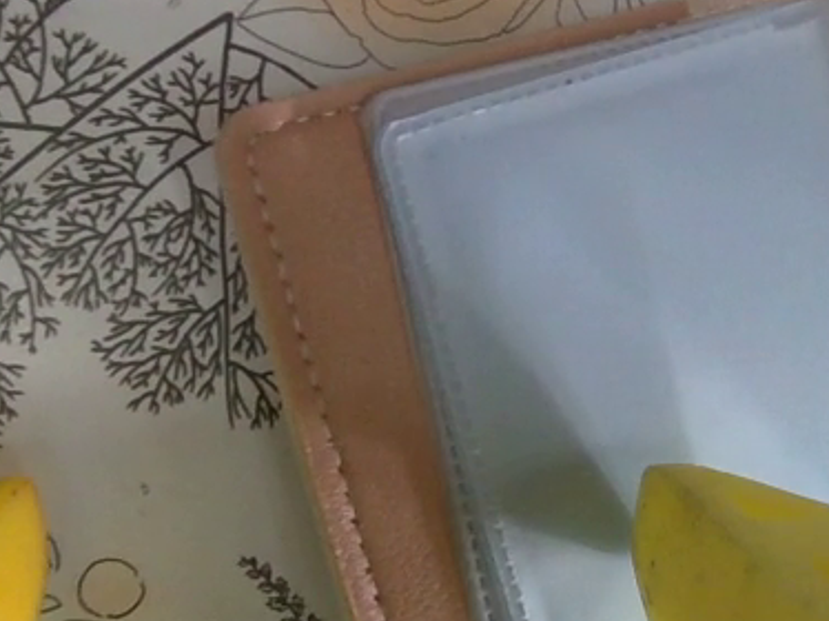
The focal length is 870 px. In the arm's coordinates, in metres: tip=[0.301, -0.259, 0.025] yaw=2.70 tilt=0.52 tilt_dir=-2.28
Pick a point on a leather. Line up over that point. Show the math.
Leather: pixel (295, 163)
Where the gripper would land: (331, 494)
Offset right in the image ≈ -0.003 m
Offset up in the image ≈ 0.039 m
Image right, in the arm's axes = (cos(yaw), sin(yaw)) = (cos(2.70), sin(2.70)) = (-0.904, 0.427)
Image up, in the arm's axes = (-sin(yaw), cos(yaw)) = (-0.427, -0.904)
Move = offset right * image right + offset up * image up = -0.003 * (-0.904, 0.427) + 0.039 * (-0.427, -0.904) = (-0.014, -0.037) m
Goal = tip + move = (0.301, -0.259) + (-0.014, -0.037) = (0.287, -0.296) m
Length of the move = sqrt((-0.014)^2 + (-0.037)^2) = 0.040 m
Lined up to begin with (within 0.02 m)? 0.040 >= 0.02, so no
